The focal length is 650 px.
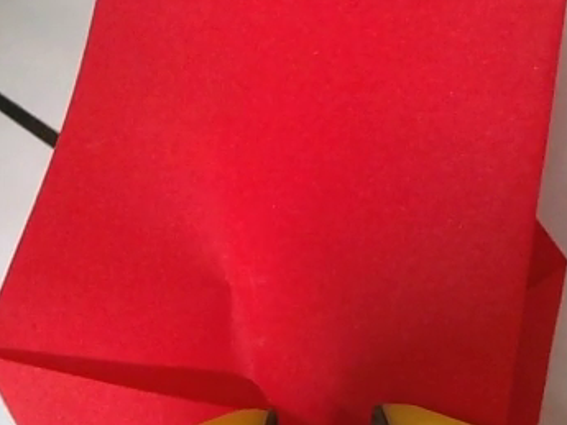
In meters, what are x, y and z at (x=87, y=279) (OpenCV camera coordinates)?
(-0.036, 0.012, 0.120)

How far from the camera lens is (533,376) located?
106mm

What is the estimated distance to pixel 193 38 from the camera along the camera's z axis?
122 millimetres

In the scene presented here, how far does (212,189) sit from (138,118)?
23 millimetres

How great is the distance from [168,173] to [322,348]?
45 millimetres

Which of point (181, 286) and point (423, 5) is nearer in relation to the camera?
point (423, 5)

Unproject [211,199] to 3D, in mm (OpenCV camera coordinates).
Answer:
(-13, -2, 115)

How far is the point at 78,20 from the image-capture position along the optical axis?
158mm

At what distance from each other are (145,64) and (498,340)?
0.272 feet

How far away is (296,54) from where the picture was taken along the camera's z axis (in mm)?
108

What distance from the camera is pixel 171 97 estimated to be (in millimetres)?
123

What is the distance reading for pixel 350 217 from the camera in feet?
0.32

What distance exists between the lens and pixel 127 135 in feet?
0.41

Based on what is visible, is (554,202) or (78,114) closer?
(554,202)

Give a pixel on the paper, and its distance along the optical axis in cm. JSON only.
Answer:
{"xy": [313, 132], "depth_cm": 10.4}

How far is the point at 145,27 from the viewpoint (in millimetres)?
128

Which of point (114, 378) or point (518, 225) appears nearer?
point (518, 225)

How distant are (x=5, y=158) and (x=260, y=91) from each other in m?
0.08
